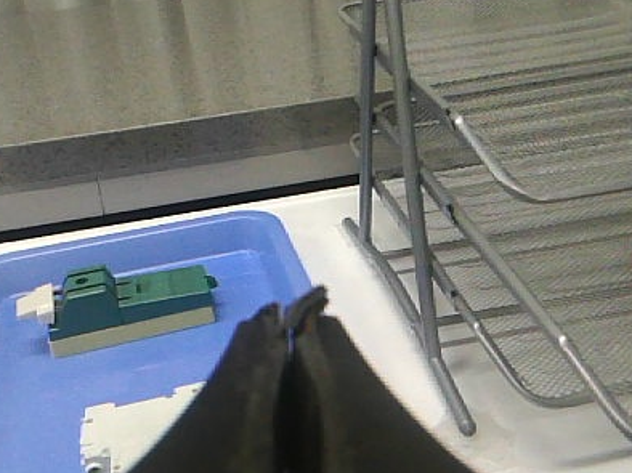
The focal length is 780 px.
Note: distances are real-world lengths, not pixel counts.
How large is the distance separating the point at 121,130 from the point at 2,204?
0.132m

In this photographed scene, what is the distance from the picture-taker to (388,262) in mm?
623

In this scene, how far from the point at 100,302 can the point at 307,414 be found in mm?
479

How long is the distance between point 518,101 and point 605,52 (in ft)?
0.328

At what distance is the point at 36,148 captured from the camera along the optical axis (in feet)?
2.282

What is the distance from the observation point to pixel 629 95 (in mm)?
527

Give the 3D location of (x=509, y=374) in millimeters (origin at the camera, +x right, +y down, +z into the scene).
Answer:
(103, 73, 432)

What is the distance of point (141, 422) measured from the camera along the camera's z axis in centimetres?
44.5

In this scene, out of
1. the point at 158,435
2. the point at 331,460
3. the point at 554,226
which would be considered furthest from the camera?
the point at 554,226

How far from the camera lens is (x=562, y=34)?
621 millimetres

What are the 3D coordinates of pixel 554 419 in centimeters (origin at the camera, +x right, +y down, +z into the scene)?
(14.0, 10.7, 48.0)

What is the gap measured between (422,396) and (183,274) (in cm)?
20.0

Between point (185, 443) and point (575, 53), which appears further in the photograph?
point (575, 53)

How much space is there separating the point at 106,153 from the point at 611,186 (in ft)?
1.536

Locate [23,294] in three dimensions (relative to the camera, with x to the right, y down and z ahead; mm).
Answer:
(-237, 47, 635)

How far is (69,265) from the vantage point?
64.5 centimetres

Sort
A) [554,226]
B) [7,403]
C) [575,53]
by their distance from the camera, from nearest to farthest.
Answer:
[7,403], [575,53], [554,226]

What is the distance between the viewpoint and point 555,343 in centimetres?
35.5

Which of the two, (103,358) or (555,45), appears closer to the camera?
(103,358)

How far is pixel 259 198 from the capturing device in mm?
772

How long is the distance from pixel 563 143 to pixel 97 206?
1.447 feet

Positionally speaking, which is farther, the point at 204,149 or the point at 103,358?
the point at 204,149

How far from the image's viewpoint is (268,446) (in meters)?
0.084
